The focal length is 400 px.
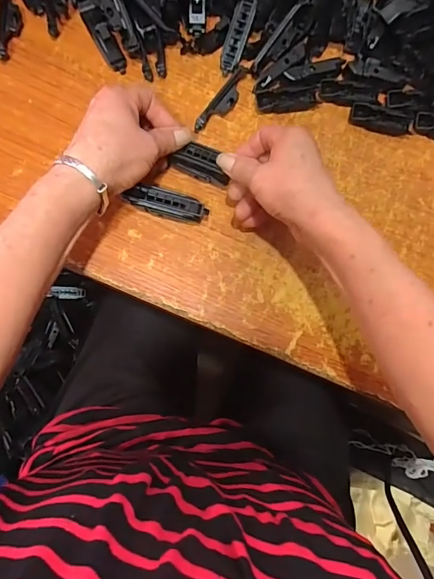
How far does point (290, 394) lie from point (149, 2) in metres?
0.43

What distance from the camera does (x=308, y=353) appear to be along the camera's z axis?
1.282ft

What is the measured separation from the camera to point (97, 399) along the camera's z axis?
444mm

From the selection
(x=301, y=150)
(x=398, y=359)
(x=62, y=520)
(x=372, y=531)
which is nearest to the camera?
(x=62, y=520)

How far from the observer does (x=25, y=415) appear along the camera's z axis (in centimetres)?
65.8

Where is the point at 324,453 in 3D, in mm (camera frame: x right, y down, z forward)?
(125, 190, 466)

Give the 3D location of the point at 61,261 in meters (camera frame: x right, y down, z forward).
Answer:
(-0.119, -0.021, 0.306)

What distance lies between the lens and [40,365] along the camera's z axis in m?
0.68

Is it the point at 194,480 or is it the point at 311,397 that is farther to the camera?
the point at 311,397

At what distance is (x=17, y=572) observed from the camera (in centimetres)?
18.6

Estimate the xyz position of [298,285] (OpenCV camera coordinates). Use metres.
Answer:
(0.081, -0.003, 0.401)

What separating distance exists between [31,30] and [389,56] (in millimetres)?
363

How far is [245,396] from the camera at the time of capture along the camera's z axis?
1.585 feet

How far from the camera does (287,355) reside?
0.39m

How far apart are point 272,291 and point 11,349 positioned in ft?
0.77

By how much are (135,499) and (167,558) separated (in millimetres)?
42

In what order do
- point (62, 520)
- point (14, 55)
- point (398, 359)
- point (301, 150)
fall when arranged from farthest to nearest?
point (14, 55) > point (301, 150) > point (398, 359) > point (62, 520)

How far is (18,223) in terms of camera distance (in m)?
0.28

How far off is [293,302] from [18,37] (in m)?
0.38

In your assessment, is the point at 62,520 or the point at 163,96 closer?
the point at 62,520

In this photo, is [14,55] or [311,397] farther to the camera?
[311,397]

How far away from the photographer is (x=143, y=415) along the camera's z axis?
0.45 meters

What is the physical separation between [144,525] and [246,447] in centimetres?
19.2
